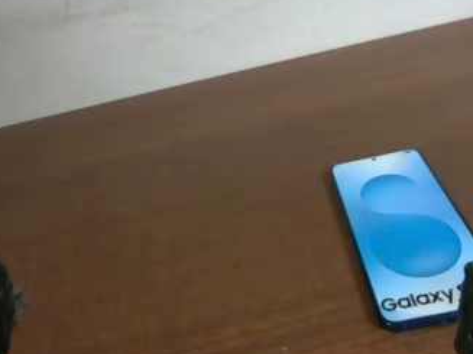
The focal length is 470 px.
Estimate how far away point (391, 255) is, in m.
0.304
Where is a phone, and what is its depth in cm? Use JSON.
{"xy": [415, 242], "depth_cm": 30.9}
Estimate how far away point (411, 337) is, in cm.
26.1
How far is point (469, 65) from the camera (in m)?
0.512
